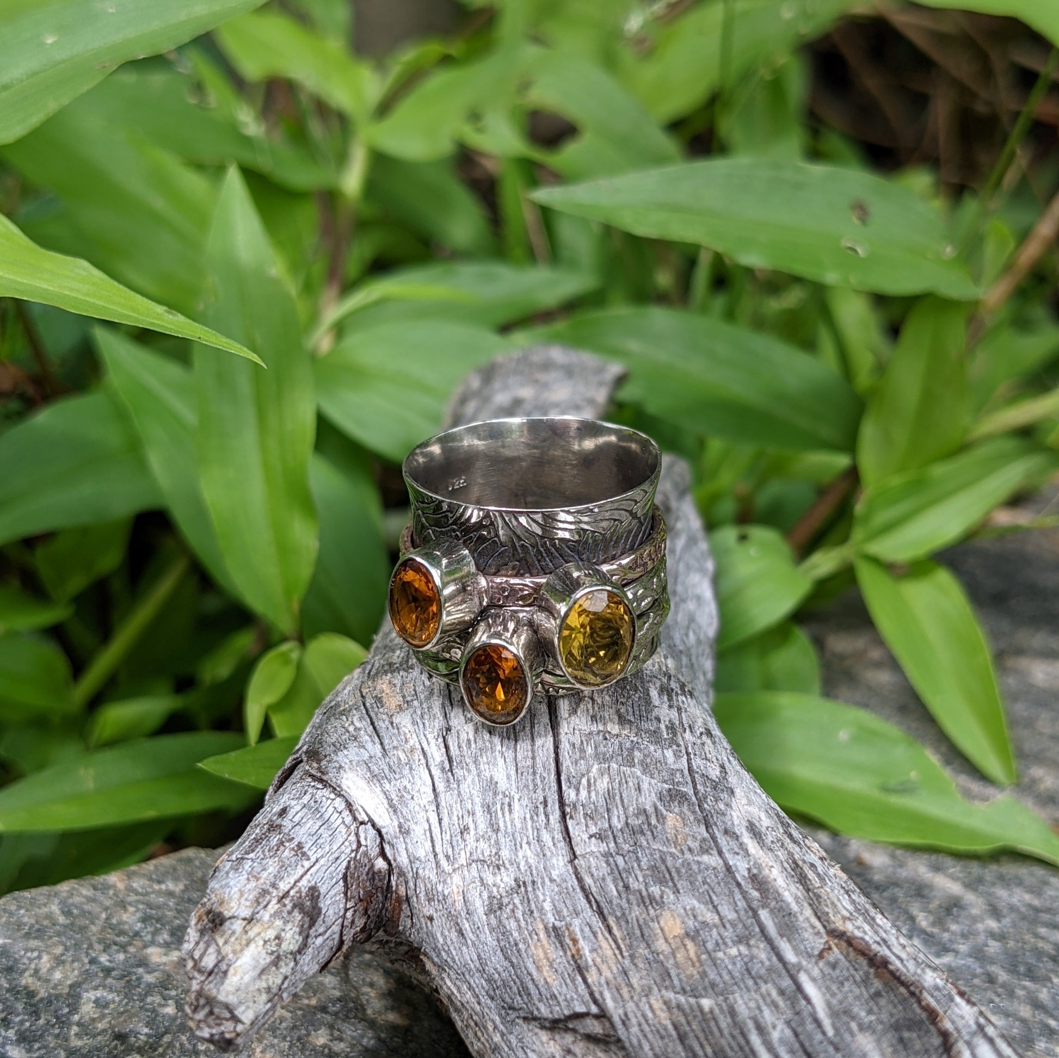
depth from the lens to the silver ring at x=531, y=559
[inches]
5.0 in
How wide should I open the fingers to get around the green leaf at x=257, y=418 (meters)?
0.012 m
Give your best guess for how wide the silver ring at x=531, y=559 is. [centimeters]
2.2 cm
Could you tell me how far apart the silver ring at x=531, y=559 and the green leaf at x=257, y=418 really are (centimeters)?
4.0 cm
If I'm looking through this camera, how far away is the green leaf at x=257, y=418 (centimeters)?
15.2 cm
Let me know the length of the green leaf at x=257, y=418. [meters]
0.045 m
